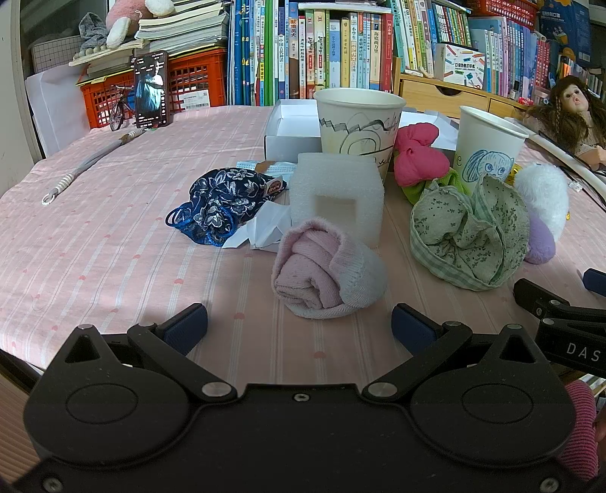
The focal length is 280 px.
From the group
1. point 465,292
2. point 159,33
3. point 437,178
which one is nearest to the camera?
point 465,292

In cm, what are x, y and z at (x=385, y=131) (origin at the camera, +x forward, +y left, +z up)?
(19.5, -6.3, 8.1)

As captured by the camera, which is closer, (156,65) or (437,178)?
(437,178)

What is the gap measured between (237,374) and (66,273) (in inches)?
6.54

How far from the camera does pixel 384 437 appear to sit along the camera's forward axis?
44 mm

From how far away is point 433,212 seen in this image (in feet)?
0.520

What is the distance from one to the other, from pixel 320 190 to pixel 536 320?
6.78 inches

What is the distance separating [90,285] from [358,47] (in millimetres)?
628

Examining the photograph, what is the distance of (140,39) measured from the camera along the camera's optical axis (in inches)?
15.15

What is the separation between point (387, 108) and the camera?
0.182m

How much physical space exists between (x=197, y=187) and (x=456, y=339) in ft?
0.653

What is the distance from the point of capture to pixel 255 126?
414mm

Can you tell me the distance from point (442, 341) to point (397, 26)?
0.657 meters

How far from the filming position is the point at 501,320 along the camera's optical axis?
13.9 cm

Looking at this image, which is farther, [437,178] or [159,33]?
[159,33]

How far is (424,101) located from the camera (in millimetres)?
524

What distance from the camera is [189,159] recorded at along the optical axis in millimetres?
317

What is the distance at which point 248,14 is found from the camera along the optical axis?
0.424 m

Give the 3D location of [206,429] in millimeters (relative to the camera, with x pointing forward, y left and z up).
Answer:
(46, 19, -39)

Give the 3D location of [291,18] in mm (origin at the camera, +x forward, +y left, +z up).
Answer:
(456, 20, 456)

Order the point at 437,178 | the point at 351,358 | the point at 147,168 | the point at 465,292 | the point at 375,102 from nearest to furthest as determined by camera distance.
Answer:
the point at 351,358
the point at 465,292
the point at 437,178
the point at 375,102
the point at 147,168

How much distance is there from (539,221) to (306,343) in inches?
8.27
